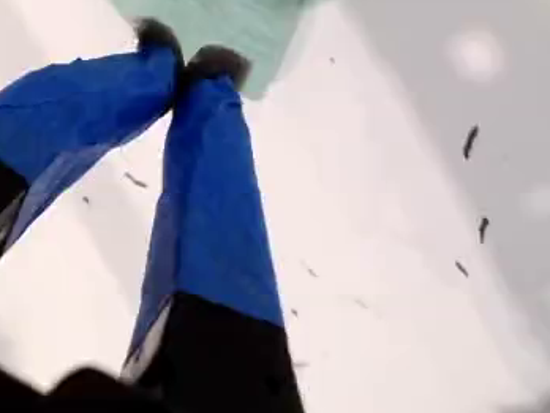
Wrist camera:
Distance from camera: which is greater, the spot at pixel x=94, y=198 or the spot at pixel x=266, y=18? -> the spot at pixel x=94, y=198
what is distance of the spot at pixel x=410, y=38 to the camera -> 25.6 cm
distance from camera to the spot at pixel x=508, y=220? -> 26.8 cm
